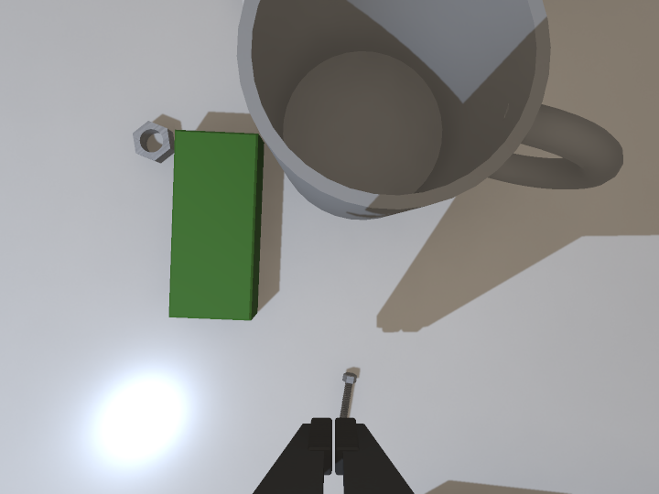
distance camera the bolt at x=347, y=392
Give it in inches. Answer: 6.9 in
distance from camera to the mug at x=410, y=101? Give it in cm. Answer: 17.1 cm
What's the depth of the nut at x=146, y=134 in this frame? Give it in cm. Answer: 17.1 cm
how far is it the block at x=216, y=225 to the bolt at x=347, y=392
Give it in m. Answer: 0.080 m
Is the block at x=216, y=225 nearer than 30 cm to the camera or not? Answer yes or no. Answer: yes
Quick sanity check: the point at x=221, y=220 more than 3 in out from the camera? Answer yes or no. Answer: yes
